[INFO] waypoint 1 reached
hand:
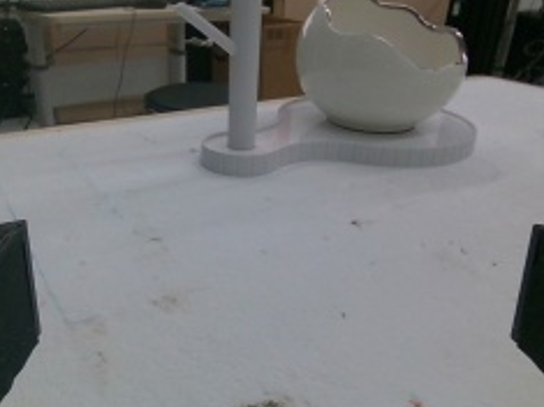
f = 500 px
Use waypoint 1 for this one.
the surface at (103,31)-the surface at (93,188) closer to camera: The surface at (93,188)
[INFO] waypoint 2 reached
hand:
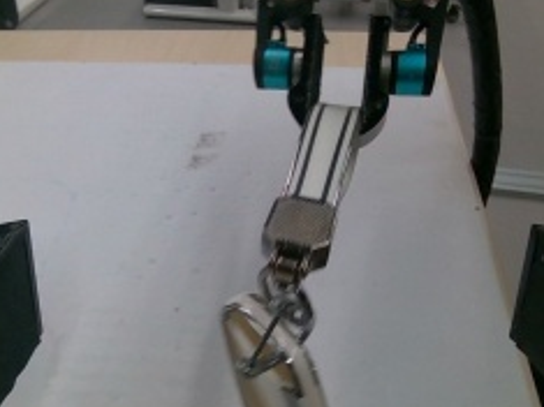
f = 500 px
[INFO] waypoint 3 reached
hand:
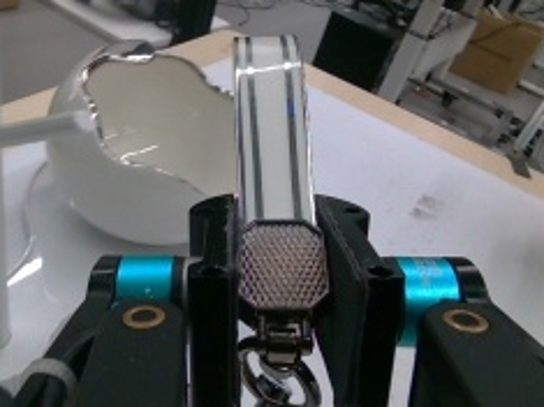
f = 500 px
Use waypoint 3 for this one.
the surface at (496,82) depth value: 111 inches
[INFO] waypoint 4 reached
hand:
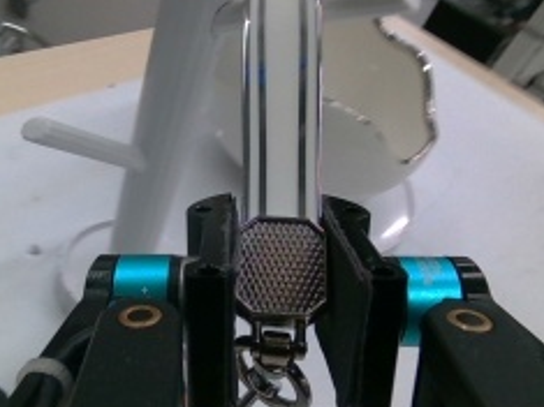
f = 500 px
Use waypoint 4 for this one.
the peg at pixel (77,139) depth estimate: 5 inches
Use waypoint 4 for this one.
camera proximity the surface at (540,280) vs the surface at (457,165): The surface at (540,280)
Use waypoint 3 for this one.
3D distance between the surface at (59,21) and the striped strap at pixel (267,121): 93 inches
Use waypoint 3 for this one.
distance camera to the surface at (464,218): 20 inches
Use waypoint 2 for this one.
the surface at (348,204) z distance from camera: 15 inches
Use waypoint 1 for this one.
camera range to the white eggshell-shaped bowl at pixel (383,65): 15 inches
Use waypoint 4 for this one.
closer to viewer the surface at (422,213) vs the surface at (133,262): The surface at (133,262)
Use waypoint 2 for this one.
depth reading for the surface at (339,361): 11 inches
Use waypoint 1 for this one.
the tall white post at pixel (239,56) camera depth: 13 inches
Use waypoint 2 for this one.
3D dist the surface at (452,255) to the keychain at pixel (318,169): 9 inches
